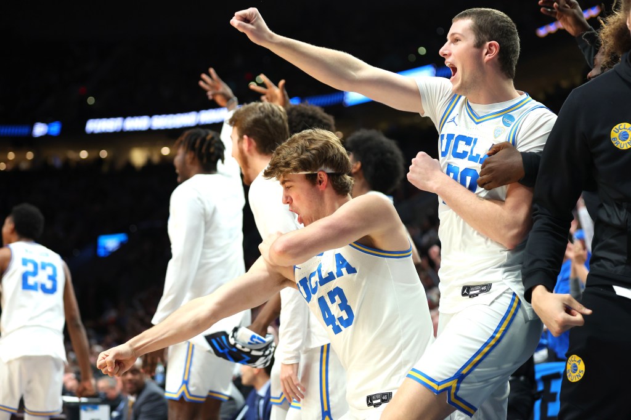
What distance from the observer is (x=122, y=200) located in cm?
2380

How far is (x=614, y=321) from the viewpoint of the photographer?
6.83ft

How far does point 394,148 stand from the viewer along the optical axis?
183 inches

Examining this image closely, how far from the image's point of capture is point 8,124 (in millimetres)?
24547

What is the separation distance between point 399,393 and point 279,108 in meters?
2.29

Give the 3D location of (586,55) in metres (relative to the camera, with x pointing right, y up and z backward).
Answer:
(1.33, 0.75, -3.43)

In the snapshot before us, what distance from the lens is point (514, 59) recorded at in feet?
9.96

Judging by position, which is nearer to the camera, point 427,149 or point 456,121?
point 456,121

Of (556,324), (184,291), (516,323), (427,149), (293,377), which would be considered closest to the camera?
(556,324)

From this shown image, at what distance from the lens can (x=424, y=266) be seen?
31.8ft

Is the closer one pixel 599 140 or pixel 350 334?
pixel 599 140

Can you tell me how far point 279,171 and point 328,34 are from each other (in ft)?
61.9

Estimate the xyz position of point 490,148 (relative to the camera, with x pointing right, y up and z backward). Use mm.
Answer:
(694, 245, -2781)

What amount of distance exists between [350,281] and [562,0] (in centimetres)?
169

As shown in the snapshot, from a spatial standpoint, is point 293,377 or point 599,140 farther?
point 293,377

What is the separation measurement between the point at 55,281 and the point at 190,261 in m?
2.31

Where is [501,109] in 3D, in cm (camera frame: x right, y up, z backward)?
(77, 42, -293)

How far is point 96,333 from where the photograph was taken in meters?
17.3

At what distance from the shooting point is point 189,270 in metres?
4.73

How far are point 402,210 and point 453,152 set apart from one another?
1312 cm

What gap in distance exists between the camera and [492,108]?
9.67 ft

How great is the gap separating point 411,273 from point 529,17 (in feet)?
52.2

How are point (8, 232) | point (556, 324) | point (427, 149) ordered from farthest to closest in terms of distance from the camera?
point (427, 149) → point (8, 232) → point (556, 324)
